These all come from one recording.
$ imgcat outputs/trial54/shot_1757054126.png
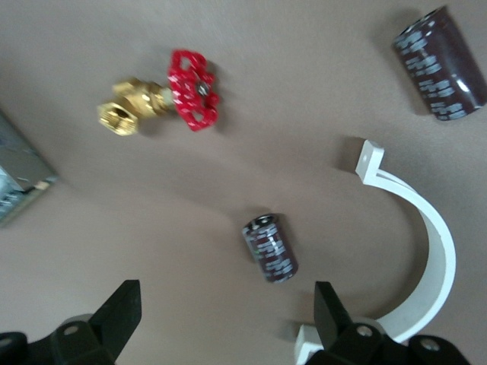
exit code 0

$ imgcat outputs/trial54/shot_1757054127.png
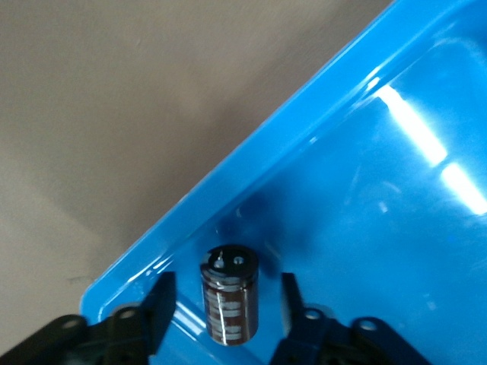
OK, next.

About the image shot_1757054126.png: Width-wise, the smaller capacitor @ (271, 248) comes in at 0.030 m.
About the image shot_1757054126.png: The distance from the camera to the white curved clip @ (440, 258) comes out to 0.217 m.
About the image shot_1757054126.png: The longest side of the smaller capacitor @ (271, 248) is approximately 0.053 m.
